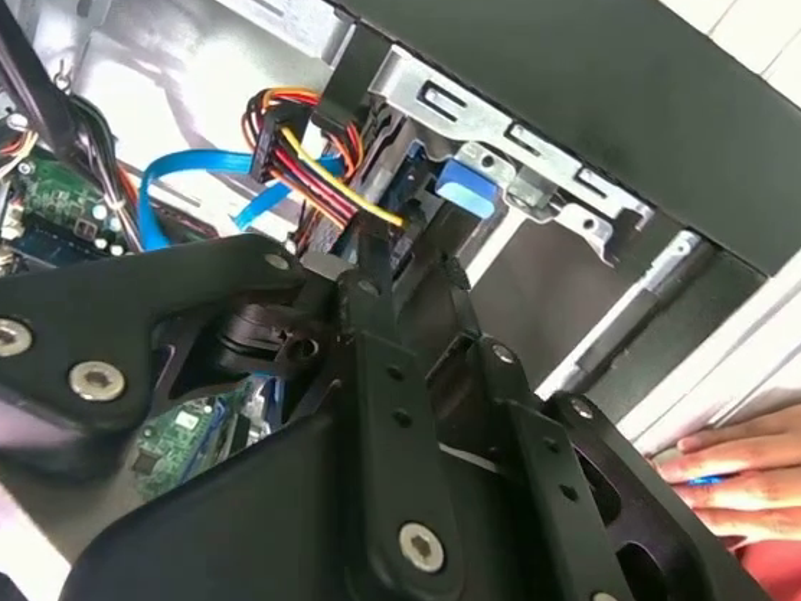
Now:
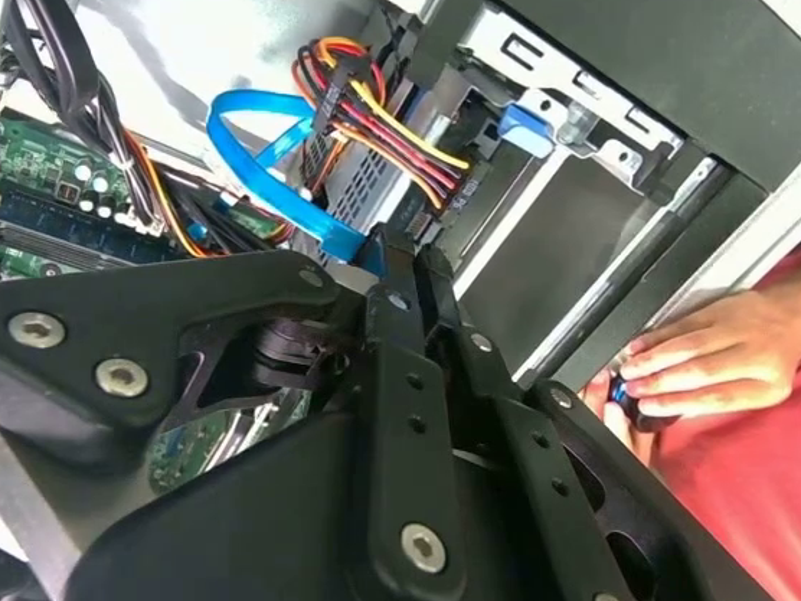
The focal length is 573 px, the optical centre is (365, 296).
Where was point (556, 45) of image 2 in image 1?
[478, 94]
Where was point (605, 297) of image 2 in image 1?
[578, 381]
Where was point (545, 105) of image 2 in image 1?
[487, 161]
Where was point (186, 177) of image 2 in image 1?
[182, 222]
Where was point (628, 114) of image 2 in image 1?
[578, 175]
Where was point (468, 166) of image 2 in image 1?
[402, 223]
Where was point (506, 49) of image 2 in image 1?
[423, 98]
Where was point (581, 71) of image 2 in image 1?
[513, 124]
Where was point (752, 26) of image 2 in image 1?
[718, 81]
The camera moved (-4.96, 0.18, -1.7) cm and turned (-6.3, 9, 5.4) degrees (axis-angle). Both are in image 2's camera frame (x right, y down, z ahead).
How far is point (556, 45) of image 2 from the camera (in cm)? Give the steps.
In image 1: (478, 94)
Lens distortion: small
Without the rotation = (478, 94) rotated by (6.3, -9, -5.4) degrees = (367, 18)
Parallax in x = 367 − 556 = -189 px
Pixels from centre = 367 − 365 = 2 px
Depth = (focal length × move right − pixels from centre × move ahead) / parallax = (573 × (-4.96) − 2 × (-1.7)) / (-189) = (-2842.08 − (-3.4)) / (-189) = -2838.68 / (-189) = 15.0 cm
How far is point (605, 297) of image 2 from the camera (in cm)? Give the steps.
In image 1: (578, 381)
Lens distortion: small
Without the rotation = (578, 381) rotated by (6.3, -9, -5.4) degrees = (483, 300)
Parallax in x = 483 − 605 = -122 px
Pixels from centre = 483 − 365 = 118 px
Depth = (focal length × move right − pixels from centre × move ahead) / parallax = (573 × (-4.96) − 118 × (-1.7)) / (-122) = (-2842.08 − (-200.6)) / (-122) = -2641.48 / (-122) = 21.7 cm
